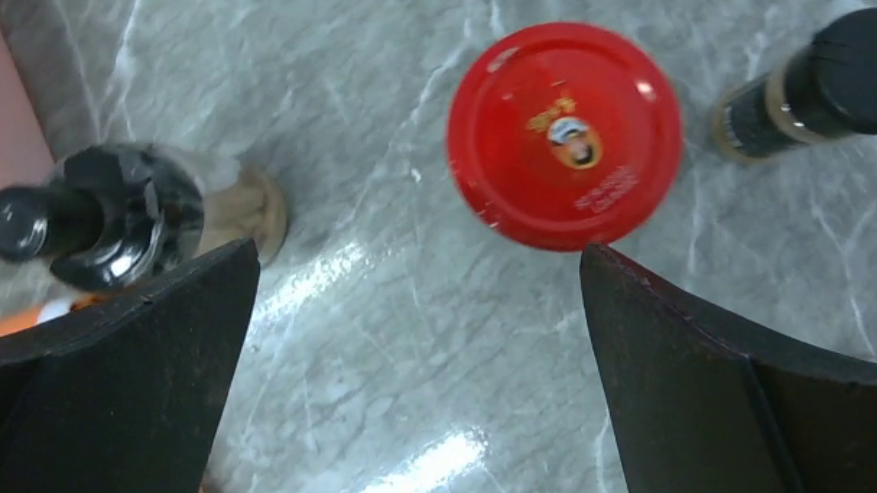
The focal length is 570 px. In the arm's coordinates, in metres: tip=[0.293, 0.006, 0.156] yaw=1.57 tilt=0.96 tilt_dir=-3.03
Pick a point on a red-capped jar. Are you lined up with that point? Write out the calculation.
Red-capped jar: pixel (565, 136)
Where the gripper would land if lowered straight down: (475, 244)
Gap right in the image ≈ 0.040 m
Gap up in the image ≈ 0.032 m
Image right, in the arm's axes = (cos(yaw), sin(yaw)) = (cos(1.57), sin(1.57)) = (0.001, 1.000)
Image up, in the arm's axes = (-sin(yaw), cos(yaw)) = (-1.000, 0.001)
Move = gap right · image right + gap up · image up = 0.040 · (0.001, 1.000) + 0.032 · (-1.000, 0.001) = (-0.032, 0.040) m
New position = tip + move = (0.293, 0.006) + (-0.032, 0.040) = (0.261, 0.046) m
Distance to move = √((-0.032)² + 0.040²) = 0.051 m
Lined up (within 0.02 m)? 0.051 ≥ 0.02, so no
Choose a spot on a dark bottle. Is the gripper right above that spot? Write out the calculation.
Dark bottle: pixel (100, 216)
Where the gripper would land if lowered straight down: (475, 244)
Gap right in the image ≈ -0.114 m
Gap up in the image ≈ 0.011 m
Image right, in the arm's axes = (cos(yaw), sin(yaw)) = (cos(1.57), sin(1.57)) = (0.001, 1.000)
Image up, in the arm's axes = (-sin(yaw), cos(yaw)) = (-1.000, 0.001)
Move = gap right · image right + gap up · image up = -0.114 · (0.001, 1.000) + 0.011 · (-1.000, 0.001) = (-0.011, -0.114) m
New position = tip + move = (0.293, 0.006) + (-0.011, -0.114) = (0.282, -0.108) m
Distance to move = √((-0.011)² + (-0.114)²) = 0.115 m
Lined up (within 0.02 m)? 0.115 ≥ 0.02, so no
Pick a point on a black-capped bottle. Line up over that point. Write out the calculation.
Black-capped bottle: pixel (815, 88)
Where the gripper would land if lowered straight down: (475, 244)
Gap right in the image ≈ 0.121 m
Gap up in the image ≈ 0.052 m
Image right, in the arm's axes = (cos(yaw), sin(yaw)) = (cos(1.57), sin(1.57)) = (0.001, 1.000)
Image up, in the arm's axes = (-sin(yaw), cos(yaw)) = (-1.000, 0.001)
Move = gap right · image right + gap up · image up = 0.121 · (0.001, 1.000) + 0.052 · (-1.000, 0.001) = (-0.052, 0.121) m
New position = tip + move = (0.293, 0.006) + (-0.052, 0.121) = (0.241, 0.127) m
Distance to move = √((-0.052)² + 0.121²) = 0.132 m
Lined up already (within 0.02 m)? 0.132 ≥ 0.02, so no
